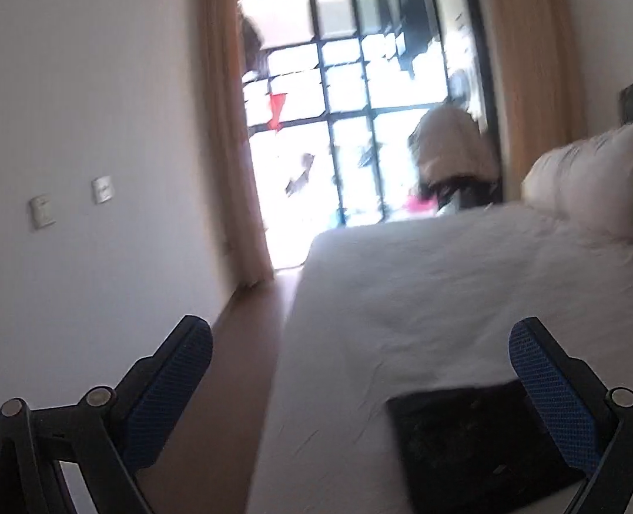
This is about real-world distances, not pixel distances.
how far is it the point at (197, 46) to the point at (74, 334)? Roughly 1.95 m
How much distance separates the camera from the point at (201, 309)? Roughly 2.07 m
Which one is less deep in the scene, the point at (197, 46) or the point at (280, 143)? The point at (197, 46)
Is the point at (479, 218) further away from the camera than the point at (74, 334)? Yes
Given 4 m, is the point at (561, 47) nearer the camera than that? Yes
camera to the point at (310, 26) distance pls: Roughly 2.31 m
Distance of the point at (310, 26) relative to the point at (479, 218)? Roughly 1.95 m
